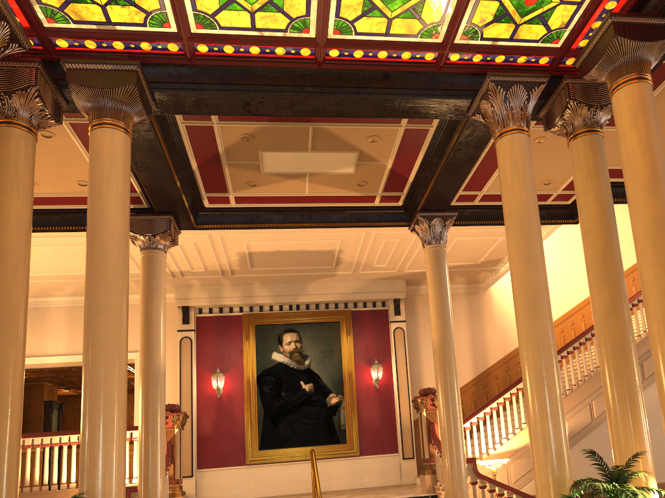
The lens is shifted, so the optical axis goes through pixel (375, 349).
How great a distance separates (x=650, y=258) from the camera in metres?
4.83

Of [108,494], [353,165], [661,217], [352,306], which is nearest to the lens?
[108,494]

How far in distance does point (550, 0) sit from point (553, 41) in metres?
0.57

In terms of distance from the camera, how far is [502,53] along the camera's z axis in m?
5.74

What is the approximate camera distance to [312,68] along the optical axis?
5728 mm

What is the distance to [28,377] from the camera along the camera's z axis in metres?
13.9

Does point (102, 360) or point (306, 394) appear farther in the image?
point (306, 394)

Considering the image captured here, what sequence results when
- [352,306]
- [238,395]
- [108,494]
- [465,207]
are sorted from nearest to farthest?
[108,494] < [465,207] < [238,395] < [352,306]

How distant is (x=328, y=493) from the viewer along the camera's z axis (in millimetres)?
11656

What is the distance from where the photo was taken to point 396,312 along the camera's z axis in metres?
13.6

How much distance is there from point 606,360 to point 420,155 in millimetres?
3895

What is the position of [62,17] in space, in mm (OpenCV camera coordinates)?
(-2782, -2891, 4914)

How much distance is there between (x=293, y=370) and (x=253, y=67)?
320 inches

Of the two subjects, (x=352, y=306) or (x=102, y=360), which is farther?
(x=352, y=306)

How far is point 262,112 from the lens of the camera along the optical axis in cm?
599

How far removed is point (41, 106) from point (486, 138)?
4716 mm

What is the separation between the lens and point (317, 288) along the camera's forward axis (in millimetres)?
13114

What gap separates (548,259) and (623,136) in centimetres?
1005

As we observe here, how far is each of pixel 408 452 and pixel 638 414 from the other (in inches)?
316

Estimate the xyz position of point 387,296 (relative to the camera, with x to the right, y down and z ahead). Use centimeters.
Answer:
(23, -125, 1335)

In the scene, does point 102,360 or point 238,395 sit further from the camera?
point 238,395

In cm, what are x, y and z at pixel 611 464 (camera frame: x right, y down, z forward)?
(420, 205, 1004)

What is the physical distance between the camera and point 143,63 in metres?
5.47
